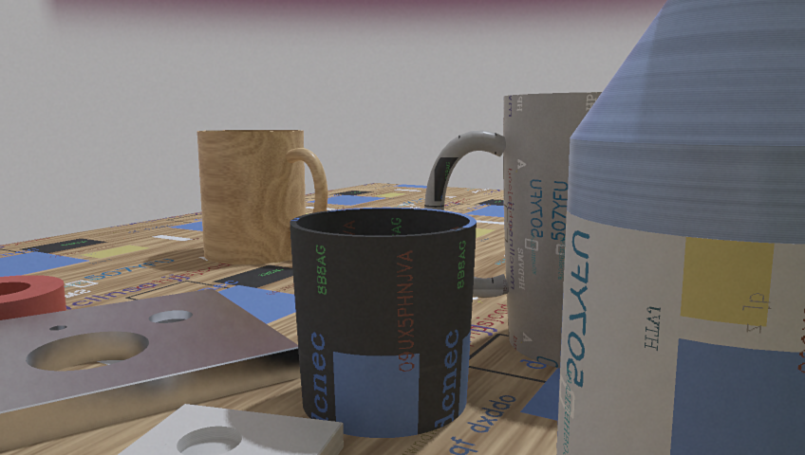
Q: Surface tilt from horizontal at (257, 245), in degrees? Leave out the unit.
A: 90
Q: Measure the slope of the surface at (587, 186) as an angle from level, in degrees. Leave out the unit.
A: 90
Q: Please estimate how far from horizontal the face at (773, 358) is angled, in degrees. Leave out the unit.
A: 90
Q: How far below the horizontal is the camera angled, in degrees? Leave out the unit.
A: 10
